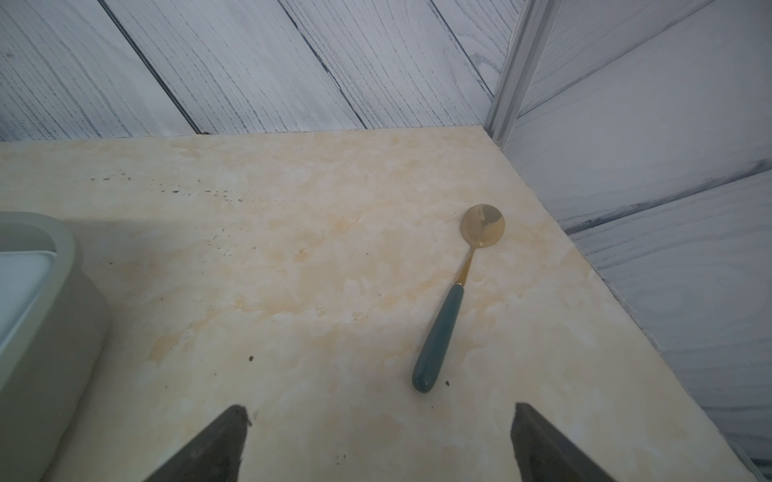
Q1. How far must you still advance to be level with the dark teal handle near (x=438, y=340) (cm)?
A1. 8.0

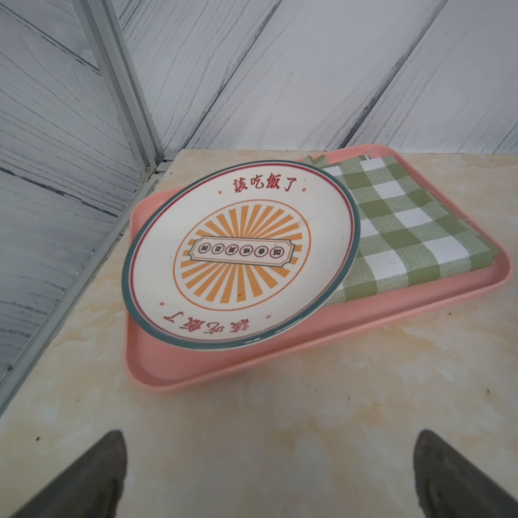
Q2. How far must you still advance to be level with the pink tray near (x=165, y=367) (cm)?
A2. 8.9

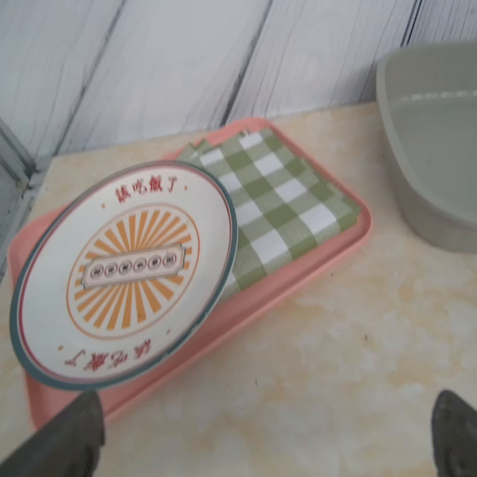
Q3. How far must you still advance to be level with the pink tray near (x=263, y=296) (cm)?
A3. 14.4

